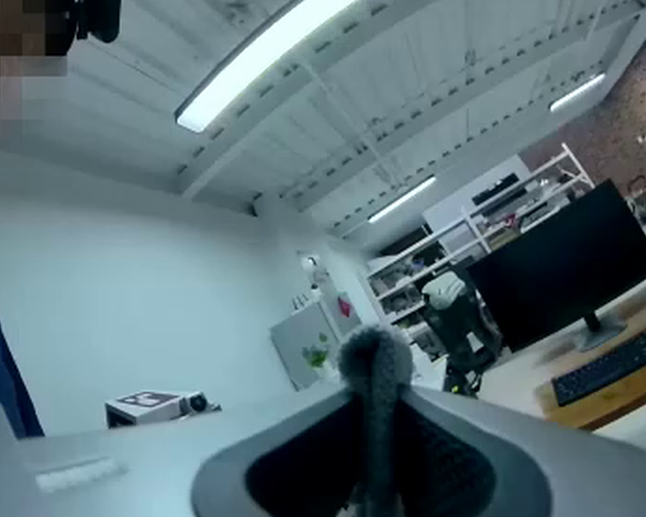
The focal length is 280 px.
1. Quick one: depth of the keyboard near (626, 359)?
0.44 meters
2. Depth estimate for the grey cloth near (376, 422), please.
0.09 meters
3. How far from the keyboard near (626, 359) is the grey cloth near (376, 422)?
0.84 meters
4. Seen from the camera, which is farther off, the surface at (516, 196) or the surface at (271, 232)?
the surface at (516, 196)
5. Along the viewing direction, how far away is the surface at (626, 101)?
2.70 meters
6. Distance of the surface at (337, 316) relative to the surface at (525, 120)?
4.41 meters
7. What depth does the camera see the surface at (337, 316) at?
2.13 meters
